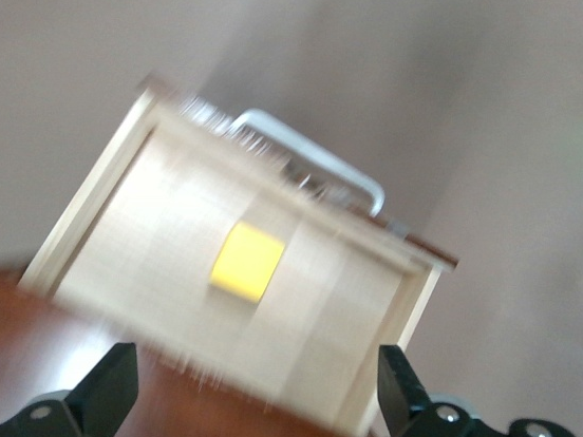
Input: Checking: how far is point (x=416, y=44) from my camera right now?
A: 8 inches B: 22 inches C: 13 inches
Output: B
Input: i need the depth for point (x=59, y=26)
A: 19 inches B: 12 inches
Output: A
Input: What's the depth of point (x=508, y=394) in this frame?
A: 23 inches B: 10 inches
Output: A
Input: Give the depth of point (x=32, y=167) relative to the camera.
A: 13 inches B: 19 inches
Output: B
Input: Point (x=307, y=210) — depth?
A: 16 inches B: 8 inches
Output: A
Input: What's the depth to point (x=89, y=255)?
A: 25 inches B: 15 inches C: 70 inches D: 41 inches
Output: B
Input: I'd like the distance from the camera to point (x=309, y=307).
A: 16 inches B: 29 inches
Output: A
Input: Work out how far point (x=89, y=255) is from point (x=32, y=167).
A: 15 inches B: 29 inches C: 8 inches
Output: C
